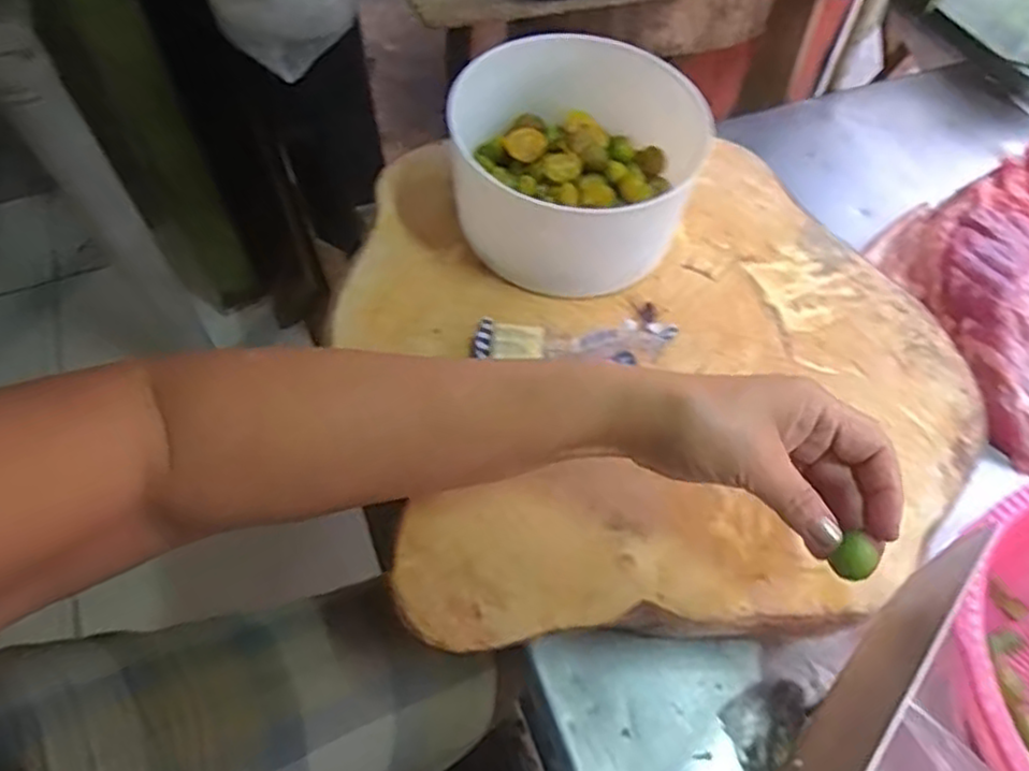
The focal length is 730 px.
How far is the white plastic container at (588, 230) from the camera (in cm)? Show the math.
Opposite edges: (447, 134), (715, 134)
Real size ≈ 18.6 cm
Size in pixels = 715 − 447 = 268 px
Distance = focal length × real size ÷ size in pixels = 730 × 18.6 ÷ 268 = 50.7 cm
